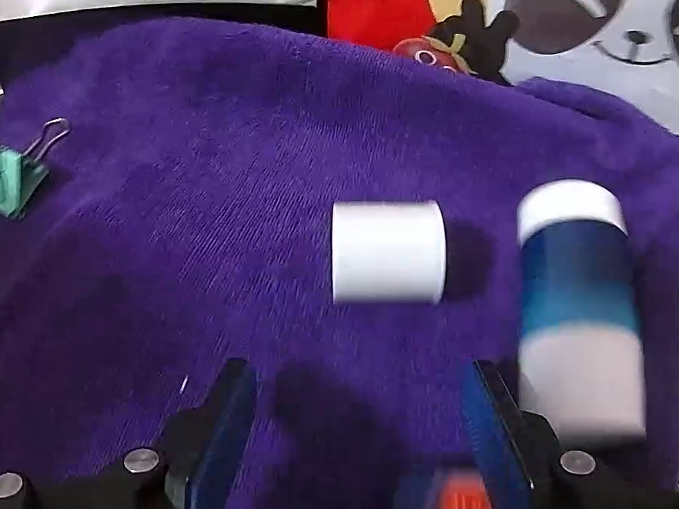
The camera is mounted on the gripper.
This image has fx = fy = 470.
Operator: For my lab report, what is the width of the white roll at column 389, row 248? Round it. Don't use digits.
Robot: three centimetres
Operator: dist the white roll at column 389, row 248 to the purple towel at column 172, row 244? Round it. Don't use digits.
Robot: eight centimetres
